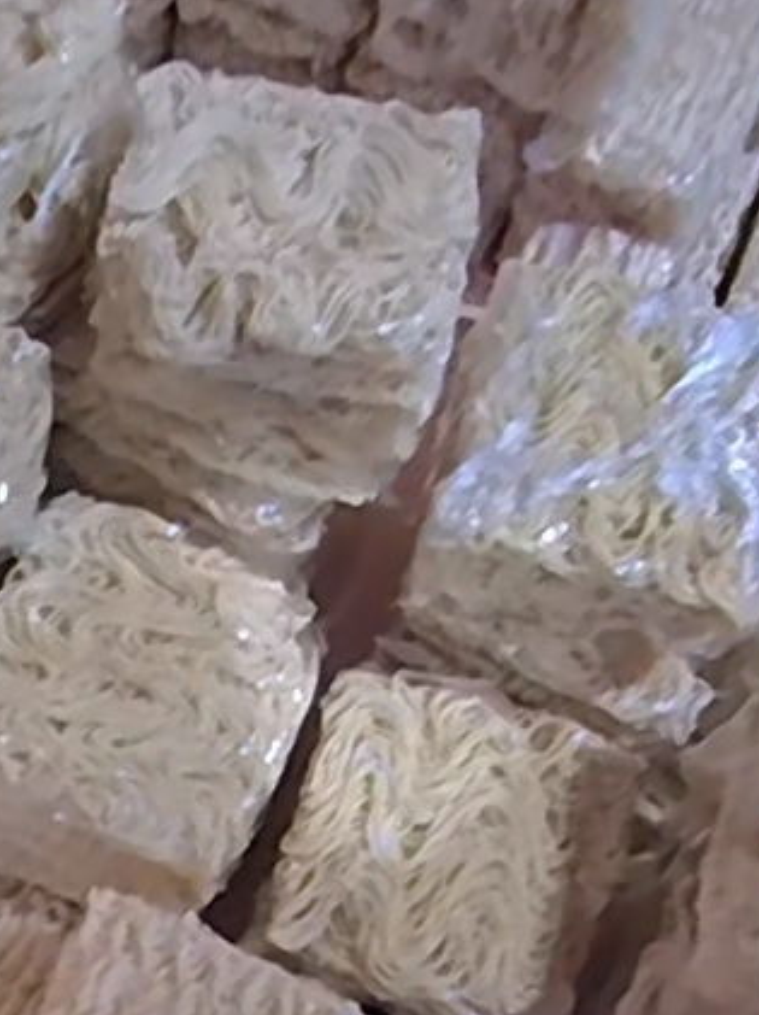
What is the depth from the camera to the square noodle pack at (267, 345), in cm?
49.0
